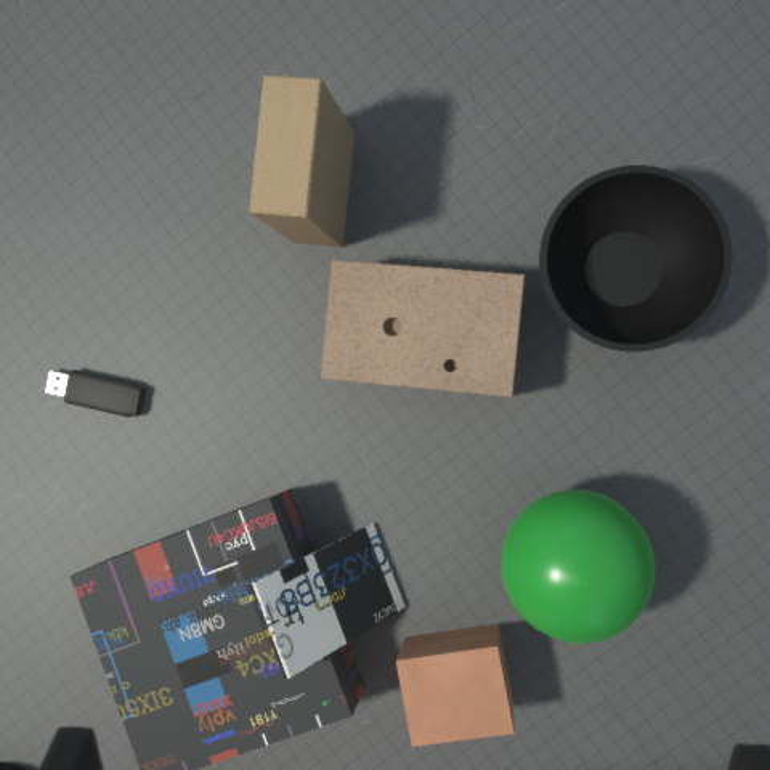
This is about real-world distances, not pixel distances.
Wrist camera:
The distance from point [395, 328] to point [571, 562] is 0.129 metres.
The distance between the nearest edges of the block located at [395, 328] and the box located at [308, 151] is 0.012 metres.
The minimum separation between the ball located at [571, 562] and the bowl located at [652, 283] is 0.063 metres.
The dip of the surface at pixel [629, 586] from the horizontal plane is 36°.
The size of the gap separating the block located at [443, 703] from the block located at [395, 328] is 0.112 metres.
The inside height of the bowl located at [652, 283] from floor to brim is 0.032 metres.
